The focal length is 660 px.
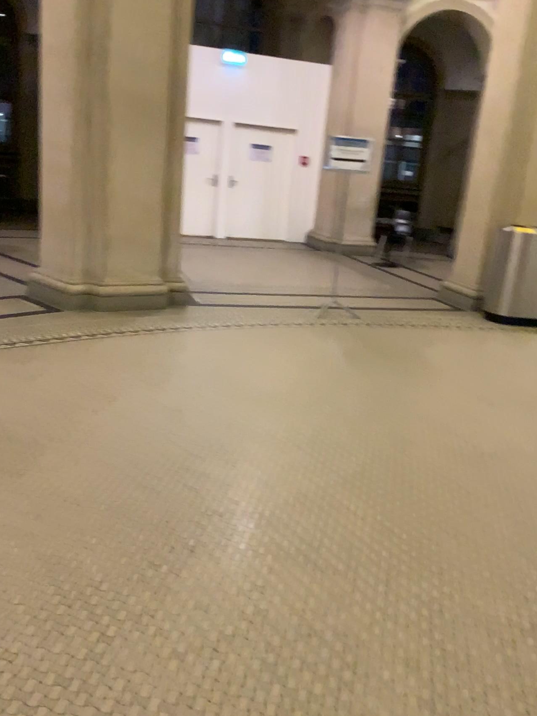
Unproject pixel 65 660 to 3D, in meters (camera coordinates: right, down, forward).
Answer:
(-0.60, 0.89, 2.00)

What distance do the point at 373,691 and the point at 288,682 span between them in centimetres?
25

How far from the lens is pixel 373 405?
4.35 meters

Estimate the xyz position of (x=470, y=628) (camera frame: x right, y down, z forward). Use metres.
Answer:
(0.70, 0.93, 2.31)

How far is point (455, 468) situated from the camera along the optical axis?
3527 mm

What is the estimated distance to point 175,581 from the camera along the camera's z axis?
94.4 inches

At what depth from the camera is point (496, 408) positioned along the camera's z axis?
453 cm

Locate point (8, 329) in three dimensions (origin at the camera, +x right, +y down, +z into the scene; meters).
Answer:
(-1.91, -0.21, 4.89)

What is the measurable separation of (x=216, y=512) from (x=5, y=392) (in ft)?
5.71

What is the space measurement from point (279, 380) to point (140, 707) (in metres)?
2.90

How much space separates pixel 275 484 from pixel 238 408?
37.2 inches

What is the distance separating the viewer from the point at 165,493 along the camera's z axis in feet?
9.80

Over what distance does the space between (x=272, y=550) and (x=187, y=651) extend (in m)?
0.64

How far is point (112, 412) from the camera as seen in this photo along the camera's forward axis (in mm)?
3809

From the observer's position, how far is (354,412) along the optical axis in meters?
4.21

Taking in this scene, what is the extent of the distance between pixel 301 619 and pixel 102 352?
2.95 meters

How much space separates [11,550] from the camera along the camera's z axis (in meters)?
2.48

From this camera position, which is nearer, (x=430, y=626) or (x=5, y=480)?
(x=430, y=626)

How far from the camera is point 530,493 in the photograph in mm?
3353
